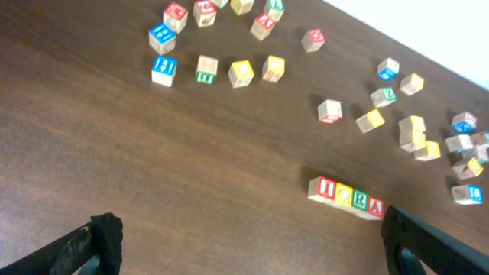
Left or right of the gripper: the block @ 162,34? left
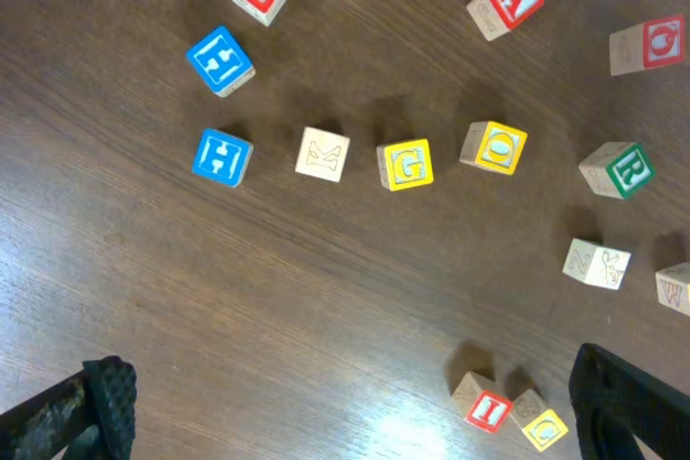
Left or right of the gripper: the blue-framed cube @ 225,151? left
